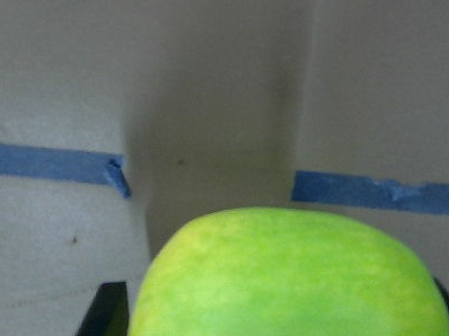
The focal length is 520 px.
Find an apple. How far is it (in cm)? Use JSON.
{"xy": [292, 301], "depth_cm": 10.8}
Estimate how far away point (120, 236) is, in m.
0.162
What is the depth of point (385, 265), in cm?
11.6
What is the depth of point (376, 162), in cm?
15.5
